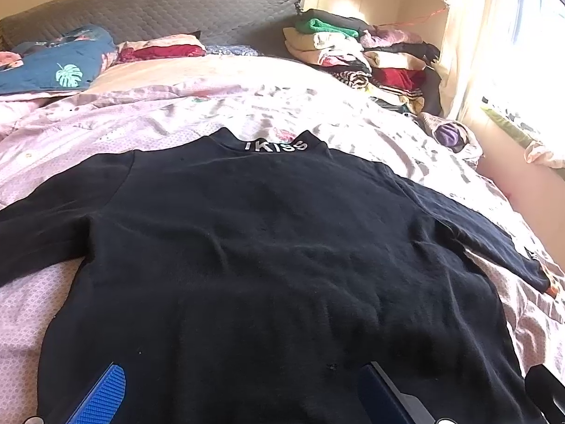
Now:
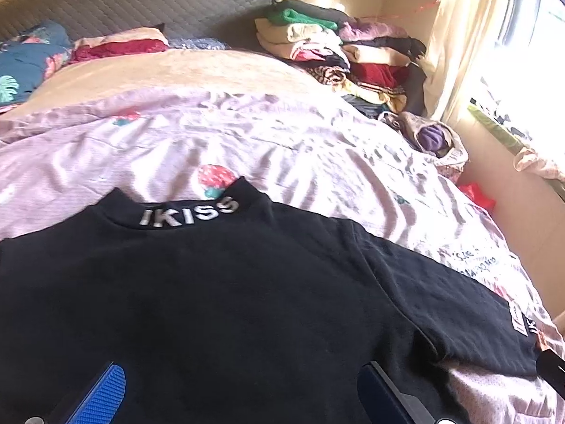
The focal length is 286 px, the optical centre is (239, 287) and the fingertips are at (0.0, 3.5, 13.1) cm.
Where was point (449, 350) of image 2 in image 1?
[462, 233]
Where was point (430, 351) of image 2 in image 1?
[448, 230]
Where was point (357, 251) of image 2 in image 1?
[389, 178]
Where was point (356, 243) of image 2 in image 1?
[388, 174]
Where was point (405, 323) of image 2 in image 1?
[427, 216]
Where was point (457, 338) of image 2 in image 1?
[467, 232]
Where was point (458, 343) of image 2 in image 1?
[469, 234]
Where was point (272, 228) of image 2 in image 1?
[331, 160]
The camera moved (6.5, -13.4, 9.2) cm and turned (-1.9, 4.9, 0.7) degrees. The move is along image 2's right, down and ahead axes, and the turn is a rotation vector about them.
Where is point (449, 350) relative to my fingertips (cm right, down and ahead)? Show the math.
Match in image 1: (462, 233)
Lens distortion: too large to triangulate
Depth by eye ≈ 19.2 cm
Right of the camera ≈ 18.0 cm
Down from the camera ≈ 5.3 cm
Offset = (right, down, depth) − fingertips = (18.0, 5.3, 19.2) − (0.0, 3.5, 13.1) = (18.0, 1.8, 6.1) cm
Between the fingers? no
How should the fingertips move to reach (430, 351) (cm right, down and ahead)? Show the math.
Match in image 1: (448, 230)
Lens distortion: too large to triangulate
Depth by eye ≈ 19.8 cm
Right of the camera ≈ 16.2 cm
Down from the camera ≈ 5.4 cm
Offset = (right, down, depth) − fingertips = (16.2, 5.4, 19.8) − (0.0, 3.5, 13.1) = (16.2, 1.9, 6.7) cm
Between the fingers? no
